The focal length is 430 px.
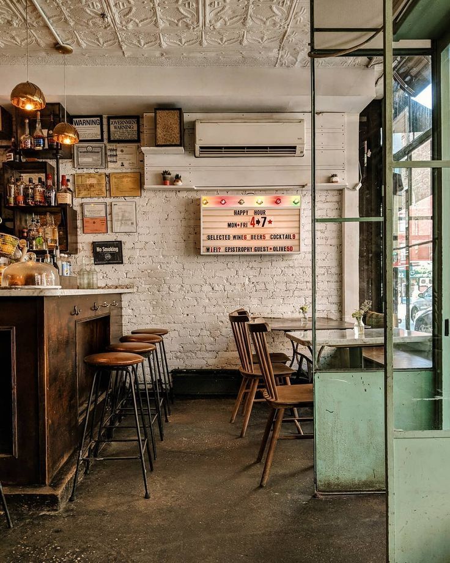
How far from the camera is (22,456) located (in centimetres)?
229

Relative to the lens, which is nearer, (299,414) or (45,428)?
(45,428)

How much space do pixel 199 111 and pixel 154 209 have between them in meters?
1.24

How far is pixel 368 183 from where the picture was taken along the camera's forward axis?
16.0 feet

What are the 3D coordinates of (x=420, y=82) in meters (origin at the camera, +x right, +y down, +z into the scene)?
(0.79, -0.81, 1.75)

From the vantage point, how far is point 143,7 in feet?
12.0

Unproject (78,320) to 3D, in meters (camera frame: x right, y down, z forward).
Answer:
(-0.98, 0.26, 2.89)

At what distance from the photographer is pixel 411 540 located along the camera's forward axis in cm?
151

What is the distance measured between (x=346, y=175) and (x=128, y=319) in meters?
3.03

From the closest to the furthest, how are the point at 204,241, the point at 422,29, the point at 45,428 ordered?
1. the point at 422,29
2. the point at 45,428
3. the point at 204,241

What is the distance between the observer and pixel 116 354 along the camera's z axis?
2.68 m

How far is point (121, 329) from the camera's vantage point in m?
4.94

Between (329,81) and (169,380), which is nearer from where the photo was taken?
(329,81)

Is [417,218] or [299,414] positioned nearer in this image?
[417,218]

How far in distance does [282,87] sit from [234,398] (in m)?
3.39

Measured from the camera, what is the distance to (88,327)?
3490 mm

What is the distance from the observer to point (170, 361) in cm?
503

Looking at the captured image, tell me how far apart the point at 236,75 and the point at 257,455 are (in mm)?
3747

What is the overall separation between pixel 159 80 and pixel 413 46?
11.3 feet

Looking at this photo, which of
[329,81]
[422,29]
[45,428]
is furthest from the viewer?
[329,81]

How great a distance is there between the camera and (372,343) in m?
2.51

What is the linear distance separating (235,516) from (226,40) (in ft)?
13.2

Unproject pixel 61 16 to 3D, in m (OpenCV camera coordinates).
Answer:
(-1.43, -2.31, 3.76)
